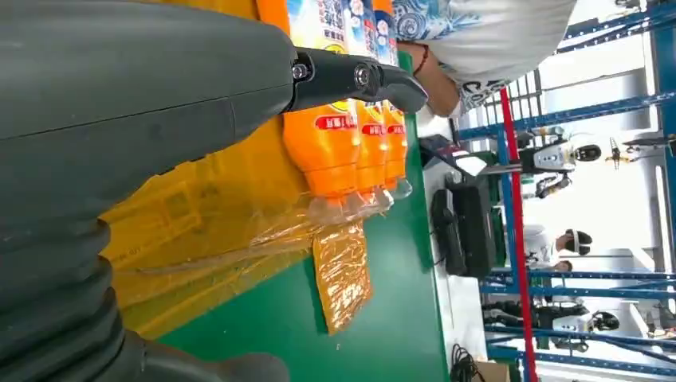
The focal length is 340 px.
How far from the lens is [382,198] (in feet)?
1.317

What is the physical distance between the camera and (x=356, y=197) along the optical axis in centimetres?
36.1

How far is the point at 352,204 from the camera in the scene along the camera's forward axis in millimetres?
359

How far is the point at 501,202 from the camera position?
236.2cm

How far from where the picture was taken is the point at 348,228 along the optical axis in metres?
0.450

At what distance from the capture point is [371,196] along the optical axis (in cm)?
39.1

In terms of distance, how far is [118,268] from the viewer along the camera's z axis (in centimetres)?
20.6

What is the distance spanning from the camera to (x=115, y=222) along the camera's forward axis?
20.6 cm
